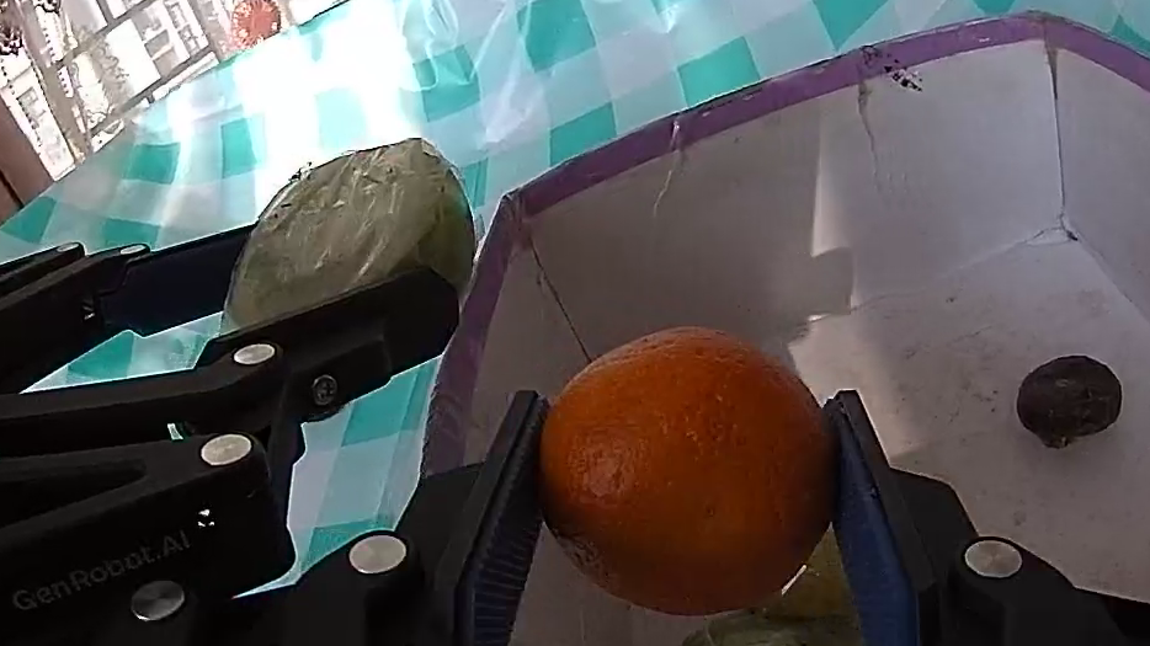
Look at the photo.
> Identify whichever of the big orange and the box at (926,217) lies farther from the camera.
the box
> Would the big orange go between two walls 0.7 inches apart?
nope
